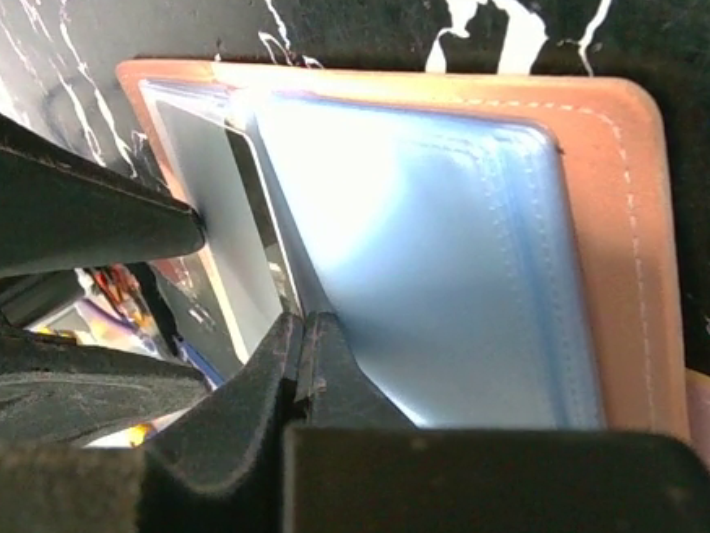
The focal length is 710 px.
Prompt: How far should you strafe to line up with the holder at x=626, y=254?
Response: Right: 41 mm.

